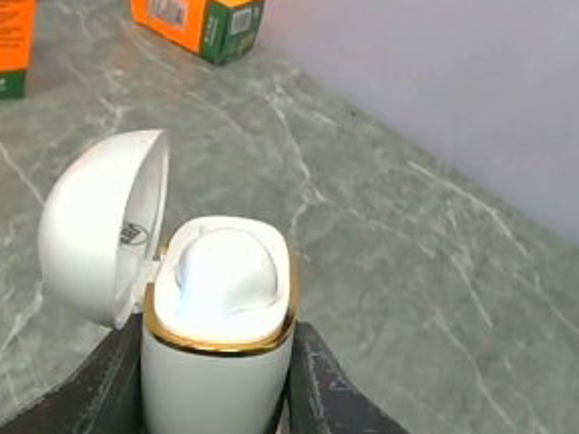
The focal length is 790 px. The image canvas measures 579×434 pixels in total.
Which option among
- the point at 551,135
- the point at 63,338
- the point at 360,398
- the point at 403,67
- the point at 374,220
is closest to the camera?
the point at 360,398

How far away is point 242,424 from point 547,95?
73.2 cm

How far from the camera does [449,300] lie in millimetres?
636

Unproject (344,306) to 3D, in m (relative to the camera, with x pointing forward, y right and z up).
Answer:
(0.592, 0.041, -0.068)

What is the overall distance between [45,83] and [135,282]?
628 mm

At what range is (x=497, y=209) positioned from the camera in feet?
2.550

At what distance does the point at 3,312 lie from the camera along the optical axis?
1.593ft

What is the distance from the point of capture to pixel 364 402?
0.102 m

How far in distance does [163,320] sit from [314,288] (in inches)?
19.29

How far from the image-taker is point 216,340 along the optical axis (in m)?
0.108

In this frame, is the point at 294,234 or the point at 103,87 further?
the point at 103,87

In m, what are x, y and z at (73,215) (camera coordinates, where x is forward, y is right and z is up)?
(0.128, -0.035, 0.000)

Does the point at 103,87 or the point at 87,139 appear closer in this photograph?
the point at 87,139

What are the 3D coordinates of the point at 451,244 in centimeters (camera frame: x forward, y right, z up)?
(70.6, 14.3, -2.5)

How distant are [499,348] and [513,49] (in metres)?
0.327

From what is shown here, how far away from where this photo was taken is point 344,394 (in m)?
0.105

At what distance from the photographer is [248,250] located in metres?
0.117

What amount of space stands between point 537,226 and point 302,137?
0.802 feet

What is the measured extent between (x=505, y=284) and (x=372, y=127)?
0.779 feet

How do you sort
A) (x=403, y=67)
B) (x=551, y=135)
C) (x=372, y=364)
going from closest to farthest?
(x=372, y=364) → (x=551, y=135) → (x=403, y=67)

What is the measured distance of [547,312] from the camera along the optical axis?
666 mm

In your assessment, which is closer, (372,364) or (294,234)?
(372,364)

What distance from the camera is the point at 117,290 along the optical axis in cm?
12.6
